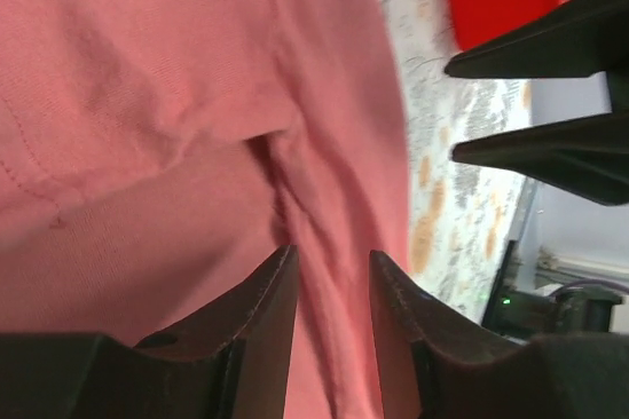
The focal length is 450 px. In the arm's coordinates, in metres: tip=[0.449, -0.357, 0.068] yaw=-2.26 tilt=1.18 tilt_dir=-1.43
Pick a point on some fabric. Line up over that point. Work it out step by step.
Fabric: at (190, 113)
Where the gripper would land: (250, 244)
Gap right in the picture ~ -0.031 m
Gap up in the picture ~ 0.046 m
Picture right, in the arm's axes = (cos(yaw), sin(yaw)) = (cos(-2.26), sin(-2.26)) = (-0.636, -0.772)
Picture up, in the arm's axes = (-sin(yaw), cos(yaw)) = (0.772, -0.636)
Move = gap right * picture right + gap up * picture up = -0.031 * (-0.636, -0.772) + 0.046 * (0.772, -0.636) = (0.055, -0.005) m
Target = tip + move = (0.449, -0.357) + (0.055, -0.005) = (0.504, -0.362) m
Length of the move = sqrt(0.055**2 + (-0.005)**2) = 0.055 m
Lined up before the move (within 0.02 m)? 0.055 >= 0.02, so no
